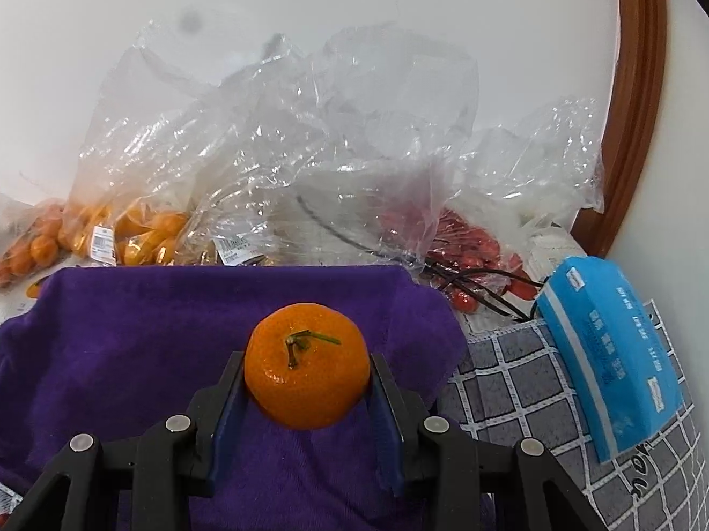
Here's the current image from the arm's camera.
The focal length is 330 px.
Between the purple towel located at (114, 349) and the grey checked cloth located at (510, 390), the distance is thirty-one centimetres.
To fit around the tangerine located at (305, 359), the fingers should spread four centimetres.
